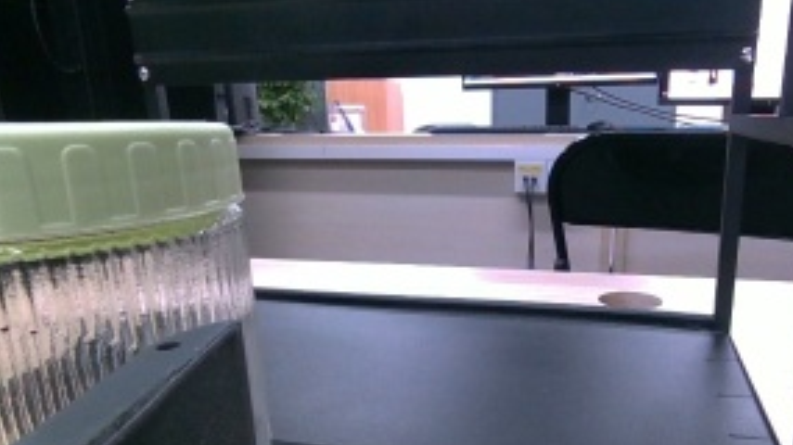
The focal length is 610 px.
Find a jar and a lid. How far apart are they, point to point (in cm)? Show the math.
Jar: at (70, 237), depth ≈ 9.6 cm
Lid: at (1, 182), depth ≈ 8.9 cm
Difference across the image ≈ 0.9 cm
Depth difference = 9.6 - 8.9 = 0.7 cm
Straight-line distance = √(difference across the image² + depth difference²) = √(0.9² + 0.7²) = 1.1 cm
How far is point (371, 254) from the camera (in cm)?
167.5
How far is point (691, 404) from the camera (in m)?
0.28
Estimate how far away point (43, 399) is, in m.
0.10
